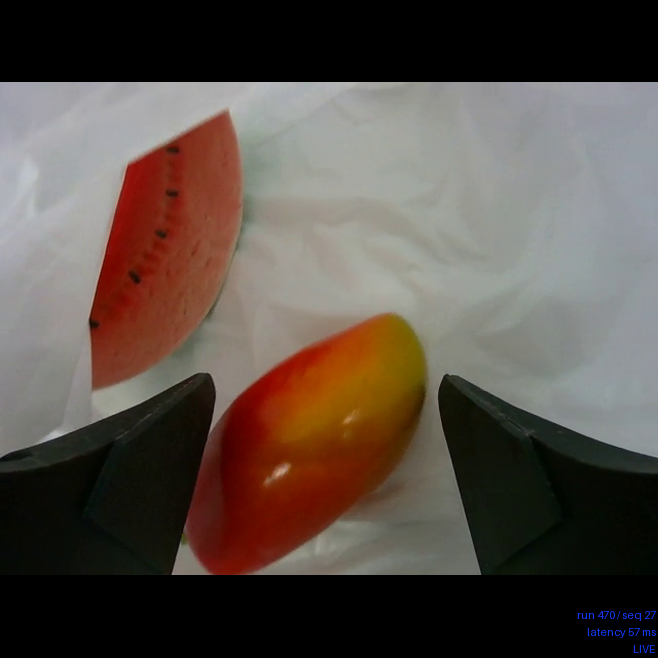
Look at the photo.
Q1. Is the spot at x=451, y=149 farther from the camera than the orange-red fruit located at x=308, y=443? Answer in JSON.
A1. {"estimate": true}

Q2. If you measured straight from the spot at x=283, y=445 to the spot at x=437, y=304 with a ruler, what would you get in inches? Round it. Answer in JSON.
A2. {"estimate_in": 4}

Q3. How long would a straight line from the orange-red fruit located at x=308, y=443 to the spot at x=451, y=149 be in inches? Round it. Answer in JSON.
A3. {"estimate_in": 6}

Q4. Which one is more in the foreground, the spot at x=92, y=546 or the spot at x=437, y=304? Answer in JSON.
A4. {"estimate": "spot at x=92, y=546"}

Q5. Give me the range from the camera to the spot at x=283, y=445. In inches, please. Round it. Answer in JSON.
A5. {"estimate_in": 5}

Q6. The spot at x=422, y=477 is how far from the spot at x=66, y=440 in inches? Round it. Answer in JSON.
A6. {"estimate_in": 5}

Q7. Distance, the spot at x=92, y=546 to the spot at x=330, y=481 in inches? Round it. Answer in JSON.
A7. {"estimate_in": 3}

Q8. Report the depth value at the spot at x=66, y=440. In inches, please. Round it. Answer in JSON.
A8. {"estimate_in": 3}

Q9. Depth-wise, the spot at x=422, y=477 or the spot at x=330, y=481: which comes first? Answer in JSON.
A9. {"estimate": "spot at x=330, y=481"}

